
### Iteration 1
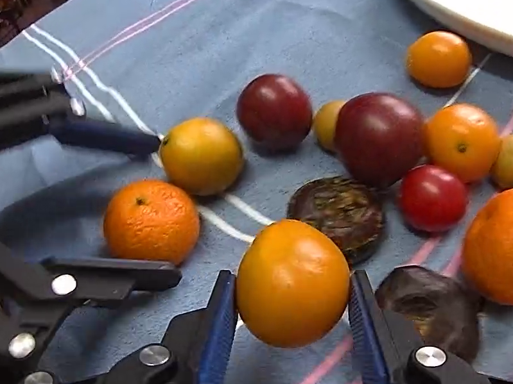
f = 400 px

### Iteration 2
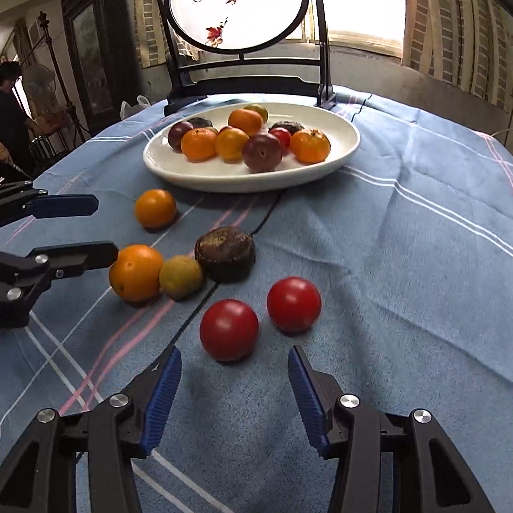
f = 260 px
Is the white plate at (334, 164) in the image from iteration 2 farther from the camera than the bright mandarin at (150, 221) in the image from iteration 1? yes
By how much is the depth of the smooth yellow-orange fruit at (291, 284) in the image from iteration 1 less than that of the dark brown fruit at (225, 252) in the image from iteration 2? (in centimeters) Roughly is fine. 6cm
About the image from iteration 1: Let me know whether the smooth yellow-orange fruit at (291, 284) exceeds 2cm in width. yes
